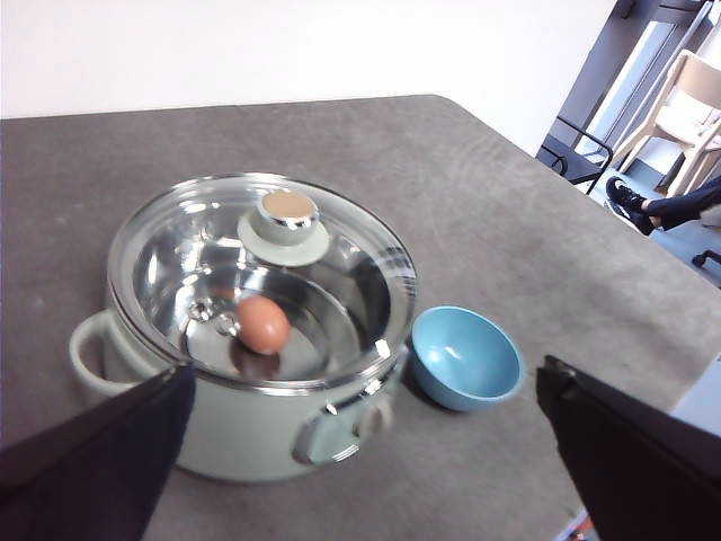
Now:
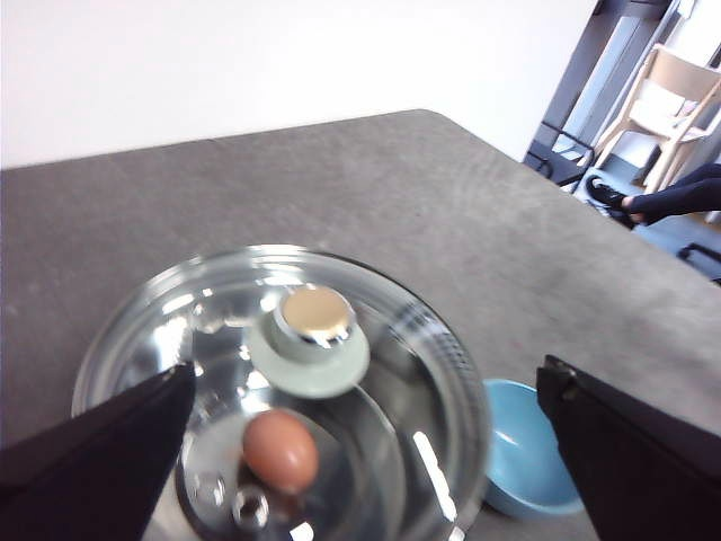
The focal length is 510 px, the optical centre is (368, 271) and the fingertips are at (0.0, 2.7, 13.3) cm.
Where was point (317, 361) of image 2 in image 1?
[286, 242]
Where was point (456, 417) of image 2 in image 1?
[398, 306]
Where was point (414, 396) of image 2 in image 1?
[371, 298]
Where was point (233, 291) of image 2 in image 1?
[236, 206]
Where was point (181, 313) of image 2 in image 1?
[193, 216]
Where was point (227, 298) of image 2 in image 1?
[229, 209]
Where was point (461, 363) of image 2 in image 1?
[410, 271]
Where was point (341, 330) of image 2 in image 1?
[306, 219]
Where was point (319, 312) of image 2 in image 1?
[291, 208]
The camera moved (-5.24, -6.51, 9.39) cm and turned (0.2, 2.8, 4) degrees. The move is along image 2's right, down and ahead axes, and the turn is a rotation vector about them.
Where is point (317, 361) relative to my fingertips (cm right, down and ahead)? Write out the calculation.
Match in image 1: (286, 242)
Lens distortion: small
Without the rotation = (286, 242) rotated by (-0.2, -2.8, -4) degrees = (258, 250)
Disparity in y = 250 - 361 = -111 px
Pixels from centre = 250 - 271 = -21 px
Depth = (focal length · move down - pixels from centre · move ahead) / disparity = (510 · (-6.51) - (-21) · 9.39) / (-111) = (-3320.1 - (-197.19)) / (-111) = -3122.91 / (-111) = 28.1 cm
Right of the camera = (x - centre x) · depth / focal length = (317 - 368) · 28.1 / 510 = -2.8 cm
Down from the camera = (y - centre y) · depth / focal length = (361 - 271) · 28.1 / 510 = 5.0 cm
From the fingertips = (right, down, depth) - fingertips = (-2.8, 5.0, 28.1) - (0.0, 2.7, 13.3) = (-2.8, 2.3, 14.8) cm
Would closing now pinch that exact spot? no
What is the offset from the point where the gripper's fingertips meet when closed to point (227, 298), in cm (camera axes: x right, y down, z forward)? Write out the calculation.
Match in image 1: (229, 209)
Lens distortion: small
Without the rotation = (229, 209) rotated by (-0.2, -2.8, -4) degrees = (198, 221)
Disparity in y = 221 - 298 = -77 px
Pixels from centre = 221 - 271 = -50 px
Depth = (focal length · move down - pixels from centre · move ahead) / disparity = (510 · (-6.51) - (-50) · 9.39) / (-77) = (-3320.1 - (-469.5)) / (-77) = -2850.6 / (-77) = 37.0 cm
Right of the camera = (x - centre x) · depth / focal length = (227 - 368) · 37.0 / 510 = -10.2 cm
Down from the camera = (y - centre y) · depth / focal length = (298 - 271) · 37.0 / 510 = 2.0 cm
From the fingertips = (right, down, depth) - fingertips = (-10.2, 2.0, 37.0) - (0.0, 2.7, 13.3) = (-10.2, -0.7, 23.7) cm
Would closing now pinch that exact spot? no
